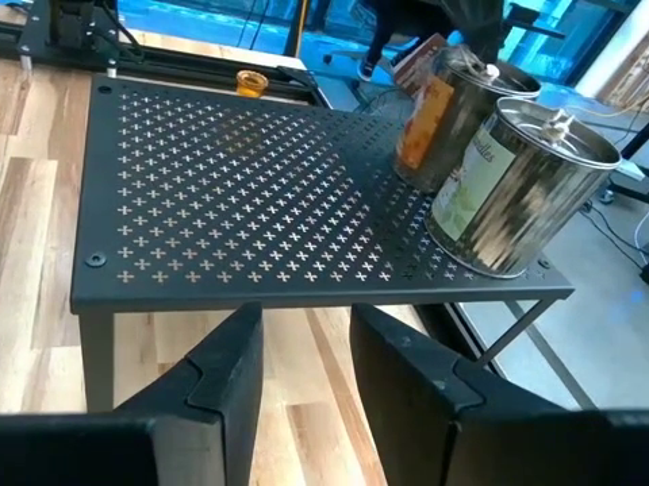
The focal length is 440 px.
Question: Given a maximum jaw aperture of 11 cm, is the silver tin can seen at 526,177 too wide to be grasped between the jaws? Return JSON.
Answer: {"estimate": false}

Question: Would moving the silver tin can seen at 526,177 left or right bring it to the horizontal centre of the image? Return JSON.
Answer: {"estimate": "left"}

